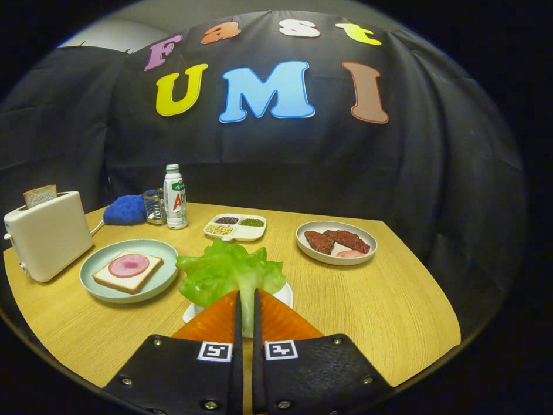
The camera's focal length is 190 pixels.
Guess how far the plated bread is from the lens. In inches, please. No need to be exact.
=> 9 in.
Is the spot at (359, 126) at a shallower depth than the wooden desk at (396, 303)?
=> No.
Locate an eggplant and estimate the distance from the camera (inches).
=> Eggplant not visible.
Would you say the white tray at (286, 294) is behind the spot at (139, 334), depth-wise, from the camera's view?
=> Yes.
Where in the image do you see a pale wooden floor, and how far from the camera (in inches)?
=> No pale wooden floor in view.
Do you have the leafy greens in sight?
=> Yes.
